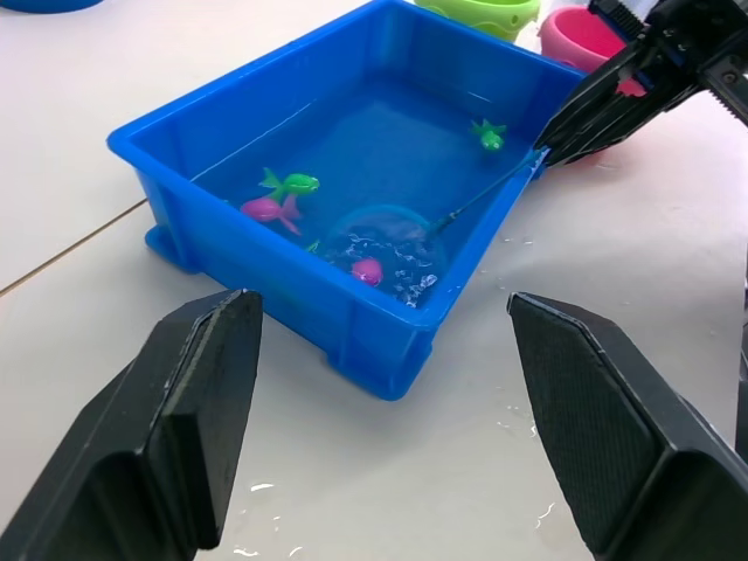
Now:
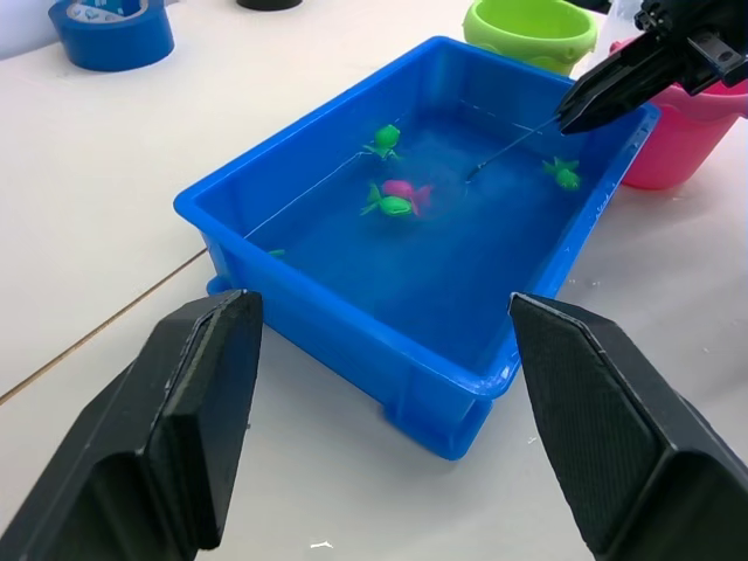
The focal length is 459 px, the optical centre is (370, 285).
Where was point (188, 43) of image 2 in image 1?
out of view
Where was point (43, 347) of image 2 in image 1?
out of view
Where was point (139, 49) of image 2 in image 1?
out of view
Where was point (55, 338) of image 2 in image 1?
out of view
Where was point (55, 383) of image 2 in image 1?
out of view
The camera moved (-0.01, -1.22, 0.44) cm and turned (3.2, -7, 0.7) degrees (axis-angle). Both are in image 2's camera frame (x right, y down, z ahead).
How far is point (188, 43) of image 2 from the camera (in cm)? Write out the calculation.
Same point in image 1: out of view, so can't triangulate
Depth: about 50.1 cm
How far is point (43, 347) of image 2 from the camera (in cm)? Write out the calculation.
Same point in image 1: out of view, so can't triangulate
Depth: about 24.2 cm
